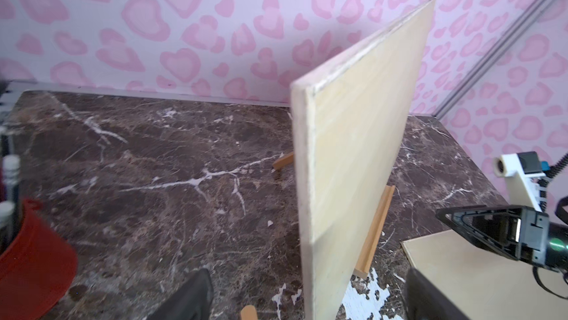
sideways and up-down fingertip shift to the pale plywood board @ (350,99) = Right 2.0 centimeters, then up 6.2 centimeters
the red metal pencil bucket @ (53,270) from gripper fingertips = 30.0 centimeters
gripper advance needed to reach the pale plywood board @ (350,99) = 3.9 centimeters
